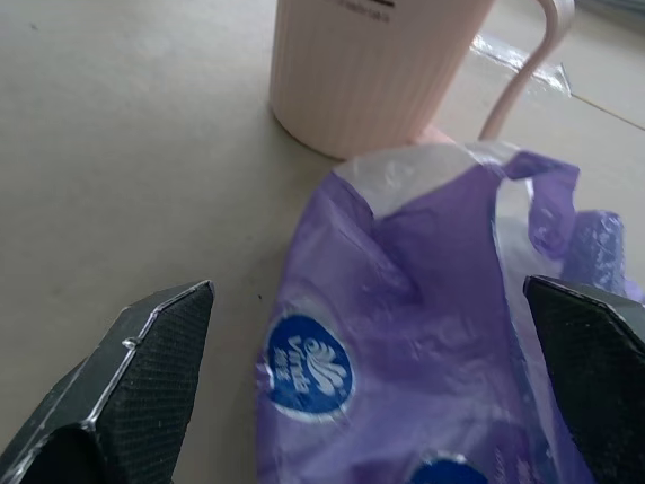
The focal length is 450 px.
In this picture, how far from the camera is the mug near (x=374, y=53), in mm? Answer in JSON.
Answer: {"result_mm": 152}
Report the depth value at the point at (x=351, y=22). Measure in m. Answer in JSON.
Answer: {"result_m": 0.145}
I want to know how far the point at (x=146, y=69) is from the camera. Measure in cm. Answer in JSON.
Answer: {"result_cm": 20.9}
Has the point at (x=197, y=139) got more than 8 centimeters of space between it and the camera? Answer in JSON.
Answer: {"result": true}
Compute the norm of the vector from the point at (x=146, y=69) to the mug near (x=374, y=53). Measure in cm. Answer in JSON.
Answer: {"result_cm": 11.7}
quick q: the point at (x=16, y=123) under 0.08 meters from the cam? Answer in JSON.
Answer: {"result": false}
